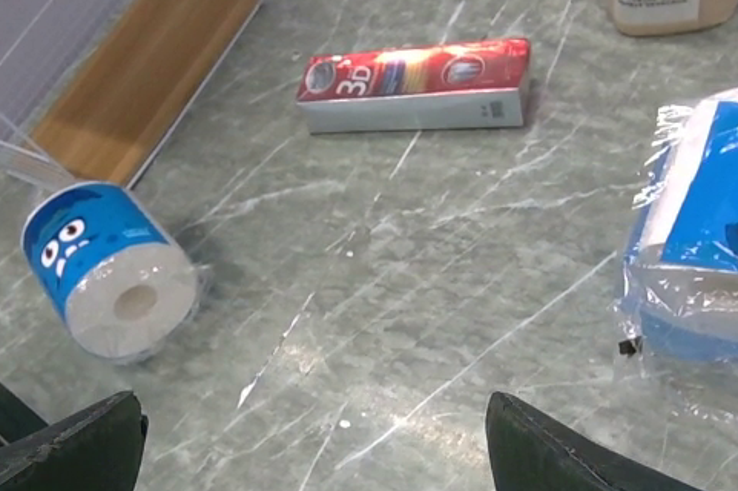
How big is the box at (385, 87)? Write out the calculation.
True span: about 19.9 cm
Edges: (297, 91), (527, 82)
Apparent span = sqrt((527 - 297)^2 + (91 - 82)^2) = 230 px
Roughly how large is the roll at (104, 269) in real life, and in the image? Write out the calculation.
True span: about 14.2 cm
Edges: (41, 204), (166, 333)
Apparent span = sqrt((166 - 41)^2 + (333 - 204)^2) = 180 px
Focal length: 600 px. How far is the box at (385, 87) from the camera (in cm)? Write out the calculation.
Distance = focal length * true span / apparent span = 600 * 19.9 / 230 = 51.9 cm
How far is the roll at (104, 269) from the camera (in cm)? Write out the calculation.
Distance = focal length * true span / apparent span = 600 * 14.2 / 180 = 47.3 cm
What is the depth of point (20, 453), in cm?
10.1
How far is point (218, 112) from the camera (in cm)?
62.3
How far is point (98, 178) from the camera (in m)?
0.626
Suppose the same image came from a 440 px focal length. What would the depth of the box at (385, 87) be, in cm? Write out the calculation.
Distance = focal length * true span / apparent span = 440 * 19.9 / 230 = 38.1 cm
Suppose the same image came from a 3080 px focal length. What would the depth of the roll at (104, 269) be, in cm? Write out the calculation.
Distance = focal length * true span / apparent span = 3080 * 14.2 / 180 = 243.0 cm
